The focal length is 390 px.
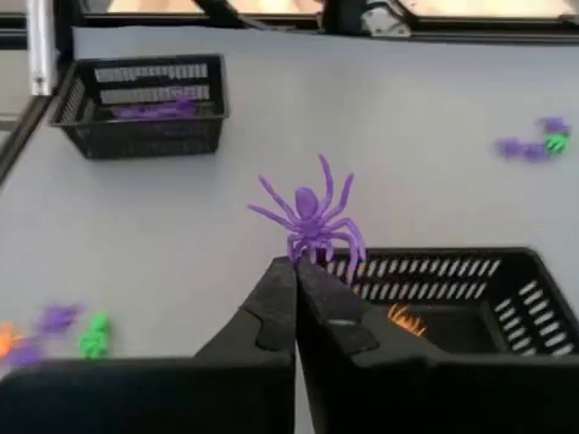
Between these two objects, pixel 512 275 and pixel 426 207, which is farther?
pixel 426 207

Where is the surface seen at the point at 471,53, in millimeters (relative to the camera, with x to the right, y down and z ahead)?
(241, -218, 543)

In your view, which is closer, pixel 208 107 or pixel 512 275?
pixel 512 275

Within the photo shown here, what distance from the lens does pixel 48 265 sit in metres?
0.286

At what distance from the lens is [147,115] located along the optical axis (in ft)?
1.280

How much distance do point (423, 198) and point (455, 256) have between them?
11.2 cm

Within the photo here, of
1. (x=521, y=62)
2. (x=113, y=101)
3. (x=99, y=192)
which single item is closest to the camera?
(x=99, y=192)

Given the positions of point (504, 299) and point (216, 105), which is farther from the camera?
point (216, 105)

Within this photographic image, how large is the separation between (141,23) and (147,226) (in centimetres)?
34.5

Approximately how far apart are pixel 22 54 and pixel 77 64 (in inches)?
8.04

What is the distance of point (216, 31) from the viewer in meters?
0.528

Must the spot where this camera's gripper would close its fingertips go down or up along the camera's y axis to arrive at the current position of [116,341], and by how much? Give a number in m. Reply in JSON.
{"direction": "down", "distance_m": 0.067}

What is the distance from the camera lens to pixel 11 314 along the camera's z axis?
259 millimetres

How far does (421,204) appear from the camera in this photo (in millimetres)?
360

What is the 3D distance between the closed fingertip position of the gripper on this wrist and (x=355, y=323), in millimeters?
41

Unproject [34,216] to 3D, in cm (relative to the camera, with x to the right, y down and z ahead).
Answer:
(-21.7, 0.0, 31.4)

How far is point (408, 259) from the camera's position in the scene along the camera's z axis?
0.844 feet

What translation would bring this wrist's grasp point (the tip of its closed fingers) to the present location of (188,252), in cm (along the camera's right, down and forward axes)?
(-8.1, 1.1, 19.7)

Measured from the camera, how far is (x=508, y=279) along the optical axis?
277 millimetres

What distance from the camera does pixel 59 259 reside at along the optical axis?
11.45 inches

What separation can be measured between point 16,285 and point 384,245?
0.285 metres

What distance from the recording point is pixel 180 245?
0.310m

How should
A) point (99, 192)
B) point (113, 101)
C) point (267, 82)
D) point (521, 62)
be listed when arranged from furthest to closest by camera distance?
1. point (521, 62)
2. point (267, 82)
3. point (113, 101)
4. point (99, 192)

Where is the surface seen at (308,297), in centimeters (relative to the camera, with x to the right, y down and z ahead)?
(0.4, 1.7, 8.3)

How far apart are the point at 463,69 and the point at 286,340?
0.545 m

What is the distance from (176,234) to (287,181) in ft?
0.371

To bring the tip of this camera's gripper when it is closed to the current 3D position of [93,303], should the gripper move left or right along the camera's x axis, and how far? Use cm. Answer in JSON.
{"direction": "left", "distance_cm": 14.1}
